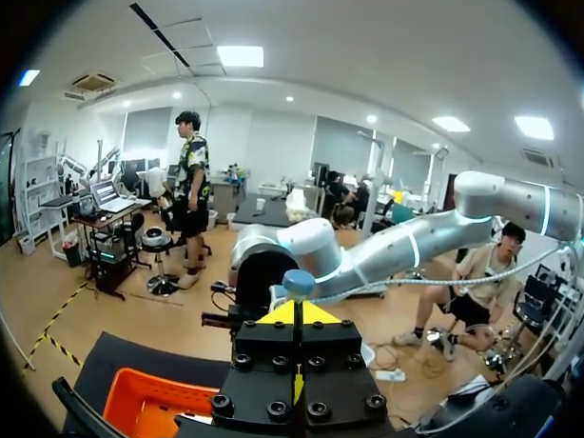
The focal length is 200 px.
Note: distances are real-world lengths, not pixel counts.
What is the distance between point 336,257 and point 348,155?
5159 mm

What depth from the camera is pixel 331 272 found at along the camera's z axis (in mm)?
362

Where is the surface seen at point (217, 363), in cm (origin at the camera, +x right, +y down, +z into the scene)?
(-16.7, 31.3, 33.8)

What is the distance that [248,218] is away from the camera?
56.91 inches

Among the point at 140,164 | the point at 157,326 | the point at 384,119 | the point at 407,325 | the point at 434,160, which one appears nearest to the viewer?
the point at 157,326

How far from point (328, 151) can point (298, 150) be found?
79.8 centimetres

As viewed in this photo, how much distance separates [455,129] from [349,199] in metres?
2.781

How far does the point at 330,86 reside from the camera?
9.336ft

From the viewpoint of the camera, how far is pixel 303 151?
4.777 meters

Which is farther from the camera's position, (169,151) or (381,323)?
(169,151)

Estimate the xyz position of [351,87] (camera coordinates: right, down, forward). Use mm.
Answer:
(958, -2184, 2710)

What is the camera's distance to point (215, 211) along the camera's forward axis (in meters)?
3.239

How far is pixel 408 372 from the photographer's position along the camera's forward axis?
3.111ft

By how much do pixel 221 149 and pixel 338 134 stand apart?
2.937 m

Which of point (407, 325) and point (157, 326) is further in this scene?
point (407, 325)

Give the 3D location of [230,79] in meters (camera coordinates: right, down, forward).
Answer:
(-1.020, -2.318, 2.651)

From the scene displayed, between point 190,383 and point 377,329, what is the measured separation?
1630mm

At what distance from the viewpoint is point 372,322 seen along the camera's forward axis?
152.7 cm

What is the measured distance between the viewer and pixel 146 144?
4012mm

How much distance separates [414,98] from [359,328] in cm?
330.6

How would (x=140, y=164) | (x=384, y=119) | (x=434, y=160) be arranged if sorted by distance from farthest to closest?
(x=434, y=160) > (x=140, y=164) > (x=384, y=119)

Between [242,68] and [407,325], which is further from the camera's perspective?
[242,68]

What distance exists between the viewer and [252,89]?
3.150 meters
